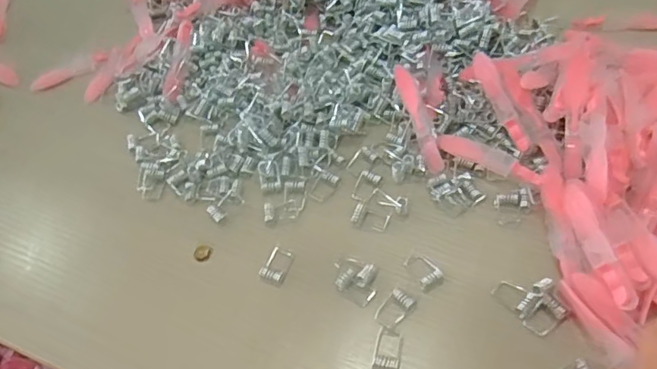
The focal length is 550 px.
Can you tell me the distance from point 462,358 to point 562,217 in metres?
0.103

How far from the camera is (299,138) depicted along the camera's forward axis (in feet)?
1.274

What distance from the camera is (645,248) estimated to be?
302mm

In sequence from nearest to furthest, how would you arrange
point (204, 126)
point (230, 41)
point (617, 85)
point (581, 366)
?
1. point (581, 366)
2. point (617, 85)
3. point (204, 126)
4. point (230, 41)

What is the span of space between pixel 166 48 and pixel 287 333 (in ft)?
0.852

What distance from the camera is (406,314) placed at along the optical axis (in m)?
0.314

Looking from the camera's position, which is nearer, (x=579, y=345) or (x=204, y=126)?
(x=579, y=345)

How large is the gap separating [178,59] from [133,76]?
0.039 metres

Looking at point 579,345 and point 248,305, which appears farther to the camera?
point 248,305

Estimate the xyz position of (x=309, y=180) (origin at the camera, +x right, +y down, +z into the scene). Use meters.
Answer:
(-0.013, -0.003, 0.373)

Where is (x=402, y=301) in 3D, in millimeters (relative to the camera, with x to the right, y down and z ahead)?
(42, 67, 314)

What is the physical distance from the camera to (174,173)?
382 mm

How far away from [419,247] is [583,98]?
0.140 meters

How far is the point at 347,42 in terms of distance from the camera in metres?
0.453

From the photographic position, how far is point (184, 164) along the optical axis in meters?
0.386

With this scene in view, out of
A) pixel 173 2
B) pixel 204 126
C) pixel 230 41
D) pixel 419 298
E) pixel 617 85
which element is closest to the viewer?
pixel 419 298

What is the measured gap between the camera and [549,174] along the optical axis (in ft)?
1.121

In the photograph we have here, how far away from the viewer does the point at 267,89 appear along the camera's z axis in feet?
1.339

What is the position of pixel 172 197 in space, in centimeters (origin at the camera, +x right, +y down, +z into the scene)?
(-10.6, 0.9, 37.5)

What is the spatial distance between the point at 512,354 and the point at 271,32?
311 millimetres

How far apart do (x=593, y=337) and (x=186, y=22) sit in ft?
1.242

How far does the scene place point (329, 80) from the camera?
16.32 inches

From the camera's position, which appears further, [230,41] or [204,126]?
[230,41]
